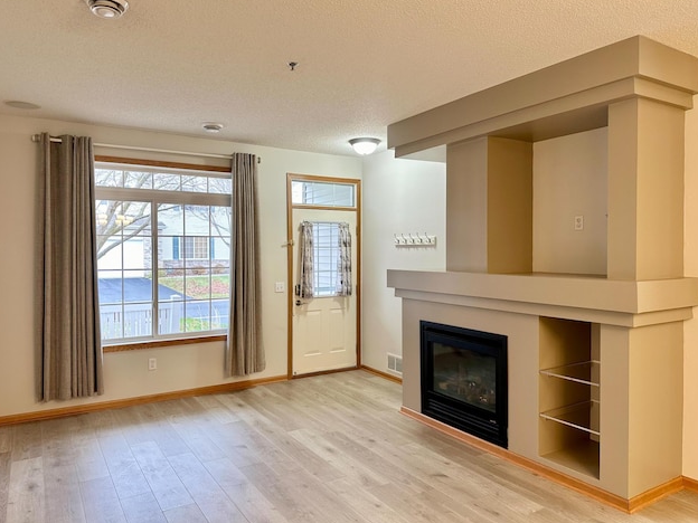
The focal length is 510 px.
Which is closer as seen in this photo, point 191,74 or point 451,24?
point 451,24

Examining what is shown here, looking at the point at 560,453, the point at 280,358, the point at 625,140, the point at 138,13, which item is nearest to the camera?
the point at 138,13

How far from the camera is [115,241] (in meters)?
4.71

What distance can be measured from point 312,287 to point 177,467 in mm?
2707

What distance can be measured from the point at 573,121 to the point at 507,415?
2012mm

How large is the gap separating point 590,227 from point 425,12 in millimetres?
2009

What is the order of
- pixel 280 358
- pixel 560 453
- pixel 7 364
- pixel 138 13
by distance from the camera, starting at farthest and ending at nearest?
pixel 280 358 → pixel 7 364 → pixel 560 453 → pixel 138 13

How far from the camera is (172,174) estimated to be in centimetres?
497

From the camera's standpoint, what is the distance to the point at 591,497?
294 cm

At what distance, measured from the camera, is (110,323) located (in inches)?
185

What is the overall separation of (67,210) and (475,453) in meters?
3.83

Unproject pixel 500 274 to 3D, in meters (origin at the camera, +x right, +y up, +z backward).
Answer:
(1.07, -0.09, -3.58)

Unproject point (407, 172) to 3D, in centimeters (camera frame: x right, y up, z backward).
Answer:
(62, 94, -533)

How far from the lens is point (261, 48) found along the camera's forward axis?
9.14 ft

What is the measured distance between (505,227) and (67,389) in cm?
388

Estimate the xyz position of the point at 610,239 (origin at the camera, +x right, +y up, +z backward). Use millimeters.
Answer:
(1485, 124, -2883)

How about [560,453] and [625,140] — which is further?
[560,453]

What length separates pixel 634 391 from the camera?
9.13 ft

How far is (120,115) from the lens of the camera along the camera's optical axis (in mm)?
4207

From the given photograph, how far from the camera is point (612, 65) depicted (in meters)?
2.74

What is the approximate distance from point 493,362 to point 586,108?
5.81 feet

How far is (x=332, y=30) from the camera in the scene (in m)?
2.55

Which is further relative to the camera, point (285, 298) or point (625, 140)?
point (285, 298)
